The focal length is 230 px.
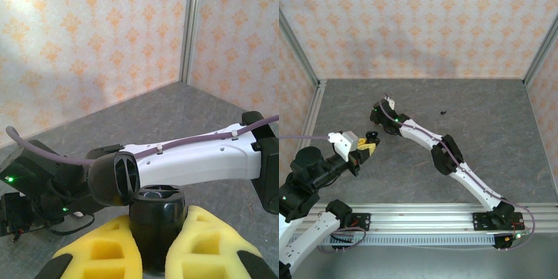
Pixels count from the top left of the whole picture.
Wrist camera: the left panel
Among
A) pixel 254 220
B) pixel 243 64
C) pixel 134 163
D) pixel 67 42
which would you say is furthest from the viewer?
pixel 243 64

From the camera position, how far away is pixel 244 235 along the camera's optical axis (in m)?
0.43

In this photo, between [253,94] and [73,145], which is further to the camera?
[253,94]

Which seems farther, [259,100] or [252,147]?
[259,100]

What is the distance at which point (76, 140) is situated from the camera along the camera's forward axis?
682mm

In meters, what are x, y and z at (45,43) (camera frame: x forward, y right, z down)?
(0.619, -0.249, -0.255)

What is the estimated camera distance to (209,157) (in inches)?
10.75

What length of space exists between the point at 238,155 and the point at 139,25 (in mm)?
666

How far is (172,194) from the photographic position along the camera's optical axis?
0.287ft

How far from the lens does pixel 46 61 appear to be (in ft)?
2.10

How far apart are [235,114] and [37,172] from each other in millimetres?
695

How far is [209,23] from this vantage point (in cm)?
85.3

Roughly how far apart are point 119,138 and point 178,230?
2.024 feet

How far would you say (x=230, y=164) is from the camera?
273mm

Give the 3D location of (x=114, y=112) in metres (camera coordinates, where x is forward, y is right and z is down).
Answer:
(0.806, -0.087, -0.095)

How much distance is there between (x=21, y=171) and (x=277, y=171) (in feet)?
1.02

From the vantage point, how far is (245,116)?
30.4 cm
